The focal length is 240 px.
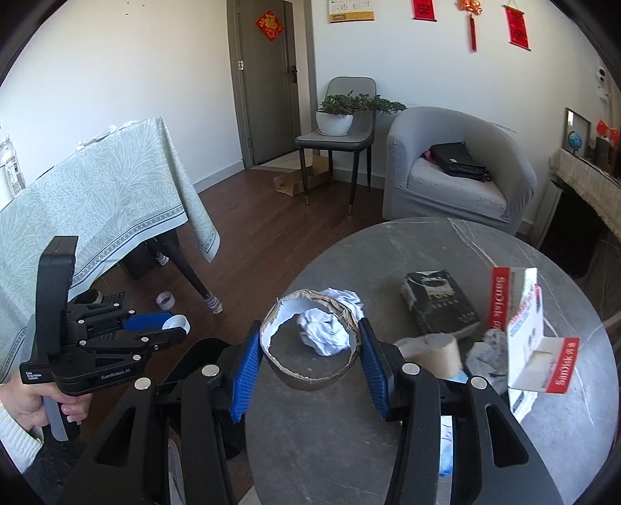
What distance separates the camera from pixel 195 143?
1703mm

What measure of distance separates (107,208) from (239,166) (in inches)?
79.69

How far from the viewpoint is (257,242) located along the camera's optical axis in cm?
123.2

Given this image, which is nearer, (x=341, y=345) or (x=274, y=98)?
(x=341, y=345)

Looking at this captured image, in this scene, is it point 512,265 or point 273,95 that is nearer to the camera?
point 512,265

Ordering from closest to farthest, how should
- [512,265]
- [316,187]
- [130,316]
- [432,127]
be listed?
[130,316] < [512,265] < [432,127] < [316,187]

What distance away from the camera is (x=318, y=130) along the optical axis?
54.70 inches

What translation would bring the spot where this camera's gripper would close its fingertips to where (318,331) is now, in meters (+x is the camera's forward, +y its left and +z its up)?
(0.039, -0.005, -0.014)

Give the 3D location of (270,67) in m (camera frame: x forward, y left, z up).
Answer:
(1.855, 0.414, 2.036)

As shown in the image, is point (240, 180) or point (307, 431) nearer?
point (307, 431)

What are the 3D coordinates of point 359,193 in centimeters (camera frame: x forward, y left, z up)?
(162.6, -35.7, 48.9)

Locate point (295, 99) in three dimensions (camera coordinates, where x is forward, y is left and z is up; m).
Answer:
(2.329, 0.164, 1.911)

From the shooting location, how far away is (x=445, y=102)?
1.054 meters

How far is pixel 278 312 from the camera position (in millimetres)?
120

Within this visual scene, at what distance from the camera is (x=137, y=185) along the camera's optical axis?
0.428 meters

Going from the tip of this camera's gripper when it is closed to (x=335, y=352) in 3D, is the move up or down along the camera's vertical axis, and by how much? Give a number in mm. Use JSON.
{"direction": "down", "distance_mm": 34}

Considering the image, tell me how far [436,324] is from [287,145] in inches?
110.38

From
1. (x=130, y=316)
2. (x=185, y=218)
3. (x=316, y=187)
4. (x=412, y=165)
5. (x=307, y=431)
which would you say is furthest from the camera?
(x=316, y=187)

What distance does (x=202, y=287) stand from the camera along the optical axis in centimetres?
79.9

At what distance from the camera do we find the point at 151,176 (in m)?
0.444

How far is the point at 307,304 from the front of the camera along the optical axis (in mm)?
128

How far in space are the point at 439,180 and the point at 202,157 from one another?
1882mm

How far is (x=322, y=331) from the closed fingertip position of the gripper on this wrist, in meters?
0.042

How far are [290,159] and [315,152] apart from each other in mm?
669

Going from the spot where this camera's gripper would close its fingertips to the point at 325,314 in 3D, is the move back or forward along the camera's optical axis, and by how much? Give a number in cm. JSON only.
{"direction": "forward", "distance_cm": 4.7}

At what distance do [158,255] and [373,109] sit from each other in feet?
4.829

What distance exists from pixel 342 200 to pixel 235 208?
73.6cm
